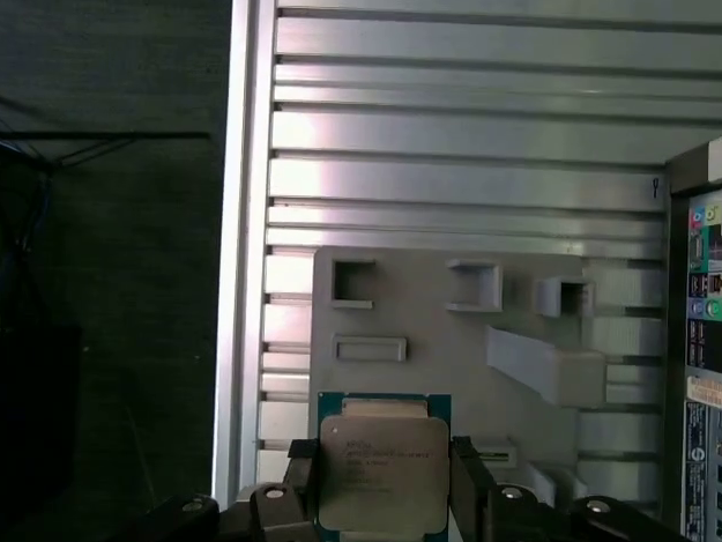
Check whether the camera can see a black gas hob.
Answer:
Nope.
The cpu is how far from the camera? Measure in centimetres. Roughly is fine. Don't use digits. Write none for anything that's not in the picture.
Answer:
Fifteen centimetres.
Work out how far the surface at (617, 479) is from the surface at (24, 206). Measure in centimetres. Roughly is fine. Don't use digits.
Answer:
One hundred thirty-eight centimetres.
the depth at the surface at (327, 401)? Measure in centimetres. Roughly is fine. Don't use digits.
Answer:
Seventeen centimetres.
